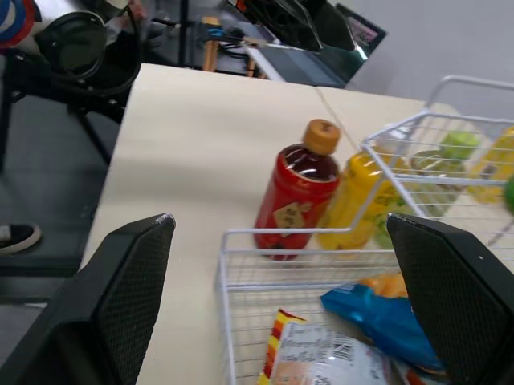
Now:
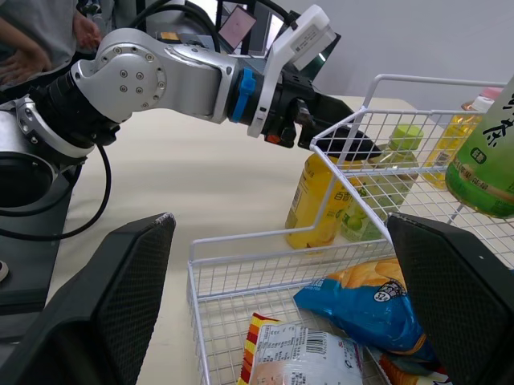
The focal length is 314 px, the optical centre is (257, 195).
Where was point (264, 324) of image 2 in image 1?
[289, 321]
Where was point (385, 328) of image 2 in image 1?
[419, 344]
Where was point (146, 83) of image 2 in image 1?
moved
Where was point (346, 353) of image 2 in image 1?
[373, 363]
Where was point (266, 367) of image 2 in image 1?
[289, 366]
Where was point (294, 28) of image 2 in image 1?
moved
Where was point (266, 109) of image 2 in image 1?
moved
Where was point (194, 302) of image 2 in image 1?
[223, 291]
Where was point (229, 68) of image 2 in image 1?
moved
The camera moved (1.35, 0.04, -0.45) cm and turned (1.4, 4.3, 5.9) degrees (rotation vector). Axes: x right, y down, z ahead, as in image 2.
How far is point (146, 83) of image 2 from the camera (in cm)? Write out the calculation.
In image 1: it moved, so can't triangulate
Depth by eye: about 26.0 cm
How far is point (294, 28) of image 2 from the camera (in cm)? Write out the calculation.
In image 1: it moved, so can't triangulate
Depth by eye: about 25.6 cm
